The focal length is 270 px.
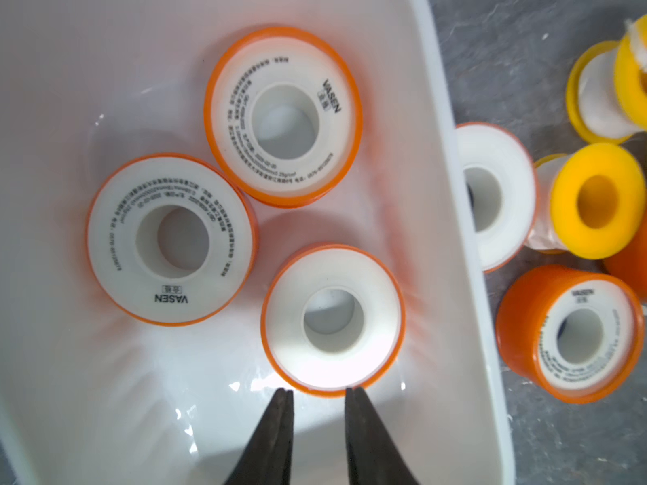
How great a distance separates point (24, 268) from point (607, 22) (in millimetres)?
315

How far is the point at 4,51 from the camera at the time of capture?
0.089 metres

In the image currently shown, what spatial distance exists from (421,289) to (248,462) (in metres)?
0.098

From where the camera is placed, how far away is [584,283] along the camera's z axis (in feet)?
0.493

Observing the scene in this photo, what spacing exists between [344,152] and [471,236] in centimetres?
6.4

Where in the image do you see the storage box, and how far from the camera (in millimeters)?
[37, 105], 105 millimeters

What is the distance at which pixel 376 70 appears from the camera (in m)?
0.112

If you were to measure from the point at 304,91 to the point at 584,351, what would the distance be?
0.209 metres

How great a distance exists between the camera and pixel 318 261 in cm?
12.9

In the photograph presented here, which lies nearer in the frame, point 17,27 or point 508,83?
point 17,27

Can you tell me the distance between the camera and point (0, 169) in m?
0.094

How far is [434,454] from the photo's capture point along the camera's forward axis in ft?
0.460

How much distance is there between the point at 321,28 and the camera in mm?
118

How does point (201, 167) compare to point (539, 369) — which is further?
point (539, 369)

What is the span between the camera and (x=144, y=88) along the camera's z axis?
13.1 cm

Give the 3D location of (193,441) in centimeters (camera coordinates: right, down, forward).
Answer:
(-7.5, 10.7, 15.2)

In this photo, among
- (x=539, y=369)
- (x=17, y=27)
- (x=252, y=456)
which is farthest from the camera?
(x=539, y=369)

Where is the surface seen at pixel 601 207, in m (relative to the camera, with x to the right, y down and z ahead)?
(0.156, -0.019, 0.156)
